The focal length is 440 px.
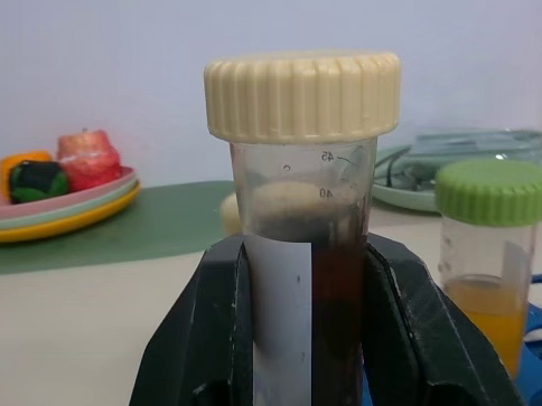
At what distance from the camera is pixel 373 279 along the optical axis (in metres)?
0.08

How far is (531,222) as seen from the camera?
12.8cm

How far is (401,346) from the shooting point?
2.51 inches

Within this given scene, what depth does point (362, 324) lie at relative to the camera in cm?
8.5

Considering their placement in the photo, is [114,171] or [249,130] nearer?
[249,130]

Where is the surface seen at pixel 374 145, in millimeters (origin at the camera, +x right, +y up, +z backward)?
(18, 10, -78)

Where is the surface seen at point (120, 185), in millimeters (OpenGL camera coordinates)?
(-162, 19, -474)

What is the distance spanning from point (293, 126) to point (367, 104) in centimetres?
1.2

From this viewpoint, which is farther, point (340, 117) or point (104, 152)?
point (104, 152)

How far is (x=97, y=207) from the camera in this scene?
44.2 centimetres

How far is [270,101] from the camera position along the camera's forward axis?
0.07m

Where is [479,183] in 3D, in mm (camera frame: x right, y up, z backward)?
(59, 5, -126)

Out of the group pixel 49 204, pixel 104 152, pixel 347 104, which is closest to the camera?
pixel 347 104

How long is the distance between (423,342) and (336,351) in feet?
0.08

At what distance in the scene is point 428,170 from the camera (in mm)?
425

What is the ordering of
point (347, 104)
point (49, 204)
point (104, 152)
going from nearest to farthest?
point (347, 104)
point (49, 204)
point (104, 152)

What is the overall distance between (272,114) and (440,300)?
39 millimetres

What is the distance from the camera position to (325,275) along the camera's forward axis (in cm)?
7.7

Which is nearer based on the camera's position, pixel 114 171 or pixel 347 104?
pixel 347 104

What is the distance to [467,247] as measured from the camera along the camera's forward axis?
136mm

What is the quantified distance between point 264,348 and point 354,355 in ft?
0.06
